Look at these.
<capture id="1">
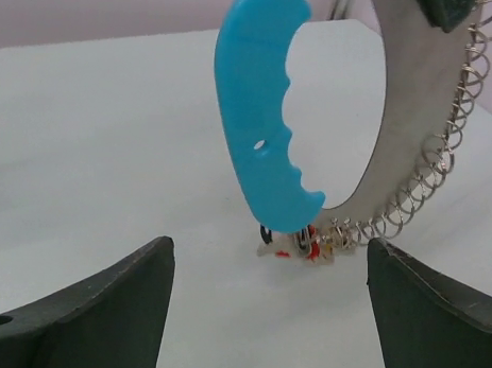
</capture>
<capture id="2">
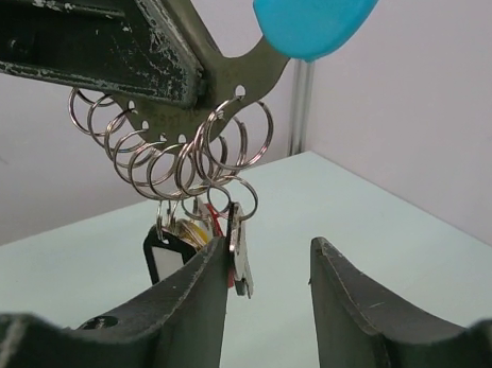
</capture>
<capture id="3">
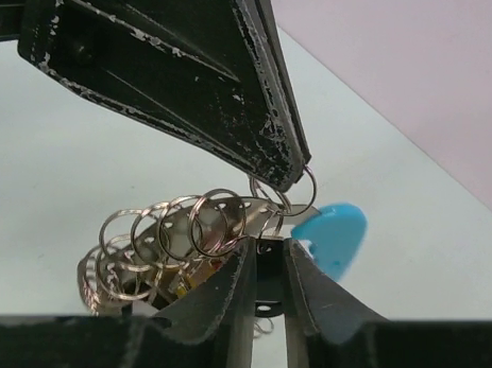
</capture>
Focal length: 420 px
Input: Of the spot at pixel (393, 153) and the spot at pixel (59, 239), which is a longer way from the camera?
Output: spot at pixel (393, 153)
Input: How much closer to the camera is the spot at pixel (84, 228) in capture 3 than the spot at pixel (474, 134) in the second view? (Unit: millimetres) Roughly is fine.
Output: 236
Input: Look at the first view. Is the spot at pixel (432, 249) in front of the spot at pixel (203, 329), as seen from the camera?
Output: No.
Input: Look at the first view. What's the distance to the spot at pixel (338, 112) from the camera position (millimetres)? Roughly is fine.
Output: 552
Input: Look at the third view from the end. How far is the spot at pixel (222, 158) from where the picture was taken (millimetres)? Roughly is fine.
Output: 444
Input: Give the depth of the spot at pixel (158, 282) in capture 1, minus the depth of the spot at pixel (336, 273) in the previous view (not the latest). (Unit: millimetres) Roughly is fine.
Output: 29
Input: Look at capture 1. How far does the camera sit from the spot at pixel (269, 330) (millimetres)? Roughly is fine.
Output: 308
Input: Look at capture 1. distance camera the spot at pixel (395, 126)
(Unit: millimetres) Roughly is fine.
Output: 196
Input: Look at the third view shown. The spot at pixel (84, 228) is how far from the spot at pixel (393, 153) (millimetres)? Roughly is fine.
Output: 493
